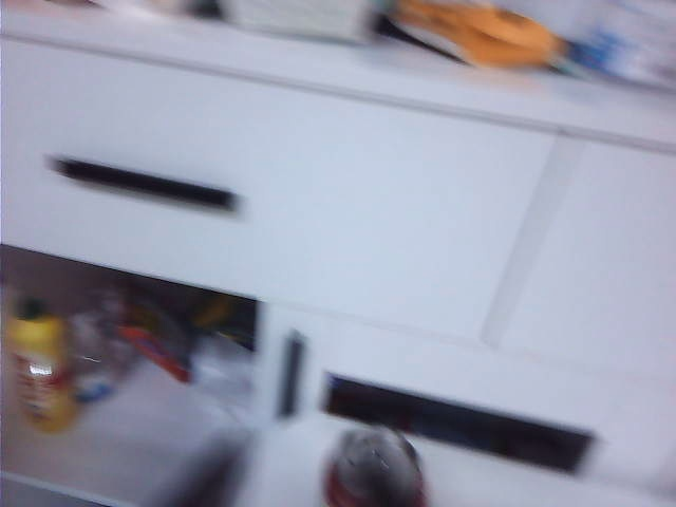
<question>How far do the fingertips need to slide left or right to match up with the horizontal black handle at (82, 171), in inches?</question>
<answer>Something like 8.0 in to the left.</answer>
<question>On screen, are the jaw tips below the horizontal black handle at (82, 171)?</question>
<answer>Yes.</answer>
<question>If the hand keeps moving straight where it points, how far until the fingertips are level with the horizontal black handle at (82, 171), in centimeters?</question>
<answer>Around 29.0 cm to go.</answer>
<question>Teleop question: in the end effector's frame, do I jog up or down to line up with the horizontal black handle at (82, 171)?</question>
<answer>It's down in the gripper's frame.</answer>
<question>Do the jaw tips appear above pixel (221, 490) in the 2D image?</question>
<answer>Yes.</answer>
